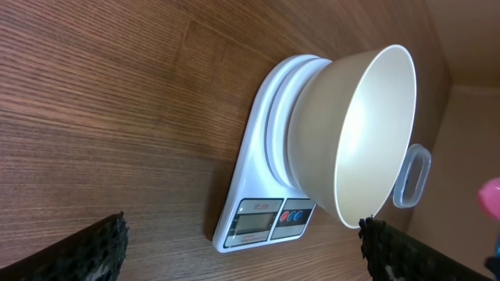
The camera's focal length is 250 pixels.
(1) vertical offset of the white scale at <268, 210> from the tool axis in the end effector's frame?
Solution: 4.5 inches down.
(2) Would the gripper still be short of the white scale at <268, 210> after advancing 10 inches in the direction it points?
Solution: No.
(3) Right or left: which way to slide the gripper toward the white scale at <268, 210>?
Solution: Right.
